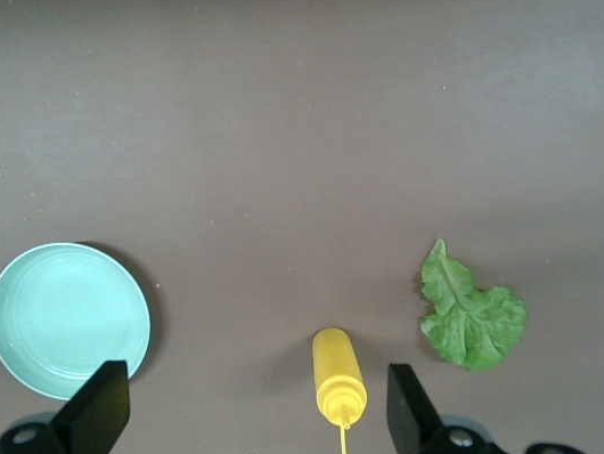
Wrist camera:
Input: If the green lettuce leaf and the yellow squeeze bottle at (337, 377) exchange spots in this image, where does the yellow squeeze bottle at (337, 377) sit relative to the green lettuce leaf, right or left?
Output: right
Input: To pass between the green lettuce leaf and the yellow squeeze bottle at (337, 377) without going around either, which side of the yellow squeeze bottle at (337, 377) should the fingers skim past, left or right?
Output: right
